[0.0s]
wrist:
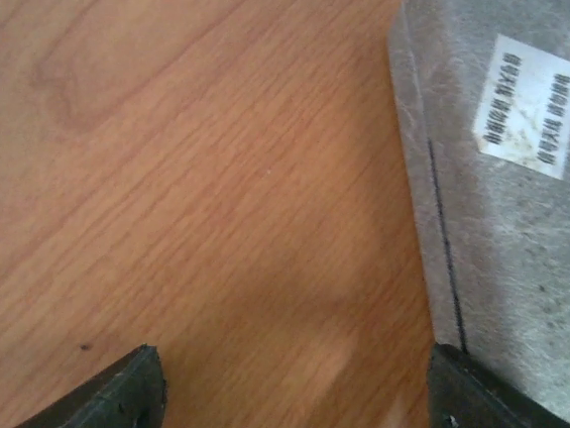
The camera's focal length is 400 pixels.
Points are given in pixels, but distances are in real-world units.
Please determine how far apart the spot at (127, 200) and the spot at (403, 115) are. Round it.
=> Approx. 3 in.
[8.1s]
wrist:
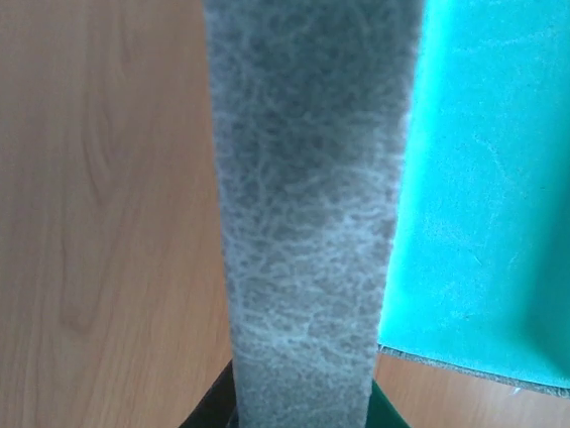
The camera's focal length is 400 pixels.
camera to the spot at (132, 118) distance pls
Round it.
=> Approx. 10 in.
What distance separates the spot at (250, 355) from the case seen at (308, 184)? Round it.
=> Approx. 1 in.
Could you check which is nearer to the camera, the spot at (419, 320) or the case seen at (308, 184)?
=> The case seen at (308, 184).
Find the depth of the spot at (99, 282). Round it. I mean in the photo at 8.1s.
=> Approx. 11 in.
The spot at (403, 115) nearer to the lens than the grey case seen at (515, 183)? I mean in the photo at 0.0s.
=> No.
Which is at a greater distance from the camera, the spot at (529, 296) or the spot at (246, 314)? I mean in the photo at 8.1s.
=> The spot at (529, 296).
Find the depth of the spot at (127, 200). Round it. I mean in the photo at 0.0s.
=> Approx. 4 in.
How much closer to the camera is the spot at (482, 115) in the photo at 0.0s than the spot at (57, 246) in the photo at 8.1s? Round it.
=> 8 in.
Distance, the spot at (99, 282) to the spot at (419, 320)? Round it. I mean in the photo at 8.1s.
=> Approx. 9 in.
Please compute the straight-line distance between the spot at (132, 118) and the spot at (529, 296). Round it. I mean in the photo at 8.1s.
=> Approx. 10 in.
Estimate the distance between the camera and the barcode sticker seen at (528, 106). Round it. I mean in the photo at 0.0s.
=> Approx. 3 in.
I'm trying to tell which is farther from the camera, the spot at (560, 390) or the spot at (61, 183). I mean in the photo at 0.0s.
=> The spot at (61, 183).
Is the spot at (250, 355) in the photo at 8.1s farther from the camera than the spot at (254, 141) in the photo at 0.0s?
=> No.
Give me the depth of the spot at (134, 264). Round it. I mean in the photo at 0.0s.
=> Approx. 4 in.
